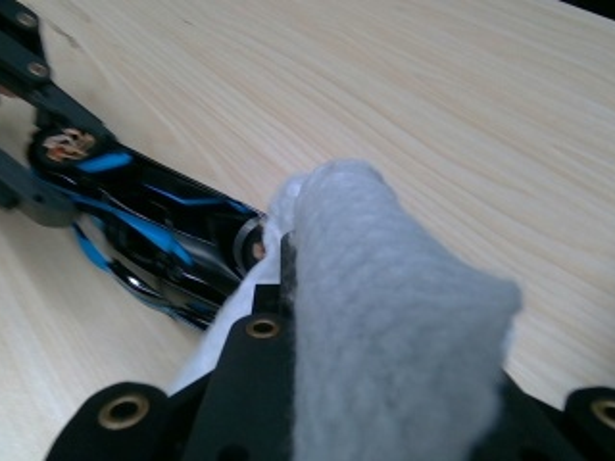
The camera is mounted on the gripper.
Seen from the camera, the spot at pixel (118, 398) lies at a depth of 2 inches.
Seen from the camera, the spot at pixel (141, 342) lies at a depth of 7 inches.
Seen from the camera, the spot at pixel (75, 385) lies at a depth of 6 inches.
